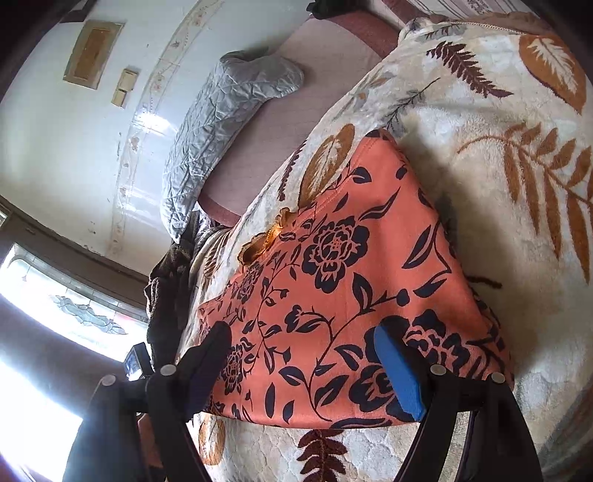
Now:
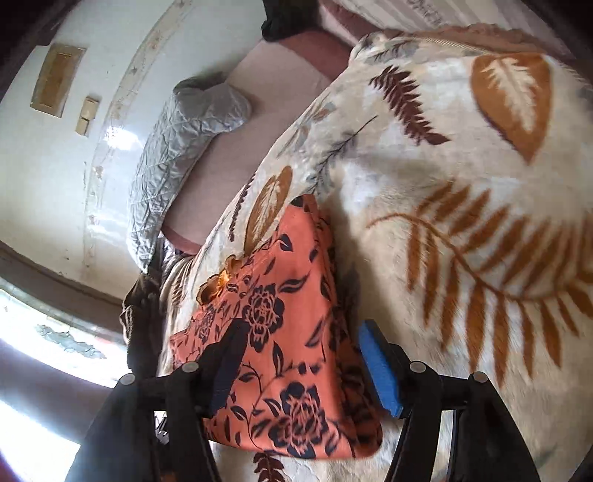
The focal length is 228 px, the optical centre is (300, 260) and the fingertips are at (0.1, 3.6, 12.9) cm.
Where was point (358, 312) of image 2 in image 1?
[457, 235]
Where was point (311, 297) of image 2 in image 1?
[405, 215]
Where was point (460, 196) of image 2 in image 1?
[536, 130]
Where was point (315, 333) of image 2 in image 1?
[420, 249]
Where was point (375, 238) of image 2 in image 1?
[469, 160]
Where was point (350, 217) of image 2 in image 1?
[434, 149]
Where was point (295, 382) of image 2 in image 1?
[391, 317]
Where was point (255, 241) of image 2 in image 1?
[313, 194]
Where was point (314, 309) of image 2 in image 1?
[413, 224]
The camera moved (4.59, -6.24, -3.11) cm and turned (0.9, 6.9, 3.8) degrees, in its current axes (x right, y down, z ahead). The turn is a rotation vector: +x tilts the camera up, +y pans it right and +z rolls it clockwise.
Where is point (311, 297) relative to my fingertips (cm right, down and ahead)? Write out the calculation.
Match in image 1: (405, 215)
Lens distortion: small
Without the rotation = (405, 215) rotated by (-0.9, -6.9, -3.8) degrees = (370, 215)
Shift in y = 215 - 297 = -82 px
Pixels from centre = 215 - 260 = -45 px
Depth = (focal length · move down - pixels from centre · move ahead) / shift = (228 · (-6.24) - (-45) · (-3.11)) / (-82) = (-1422.72 - 139.95) / (-82) = -1562.67 / (-82) = 19.1 cm
Right of the camera = (x - centre x) · depth / focal length = (311 - 300) · 19.1 / 228 = 0.9 cm
Down from the camera = (y - centre y) · depth / focal length = (297 - 260) · 19.1 / 228 = 3.1 cm
Offset = (right, down, depth) - fingertips = (0.9, 3.1, 19.1) - (0.1, 3.6, 12.9) = (0.8, -0.5, 6.2) cm
Is that point where the fingertips would close? no
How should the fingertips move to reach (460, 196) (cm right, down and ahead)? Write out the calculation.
Match in image 1: (536, 130)
Lens distortion: too large to triangulate
Depth by eye ≈ 13.0 cm
Right of the camera ≈ 11.5 cm
Down from the camera ≈ -4.6 cm
Offset = (right, down, depth) - fingertips = (11.5, -4.6, 13.0) - (0.1, 3.6, 12.9) = (11.4, -8.2, 0.1) cm
Is that point where the fingertips would close? no
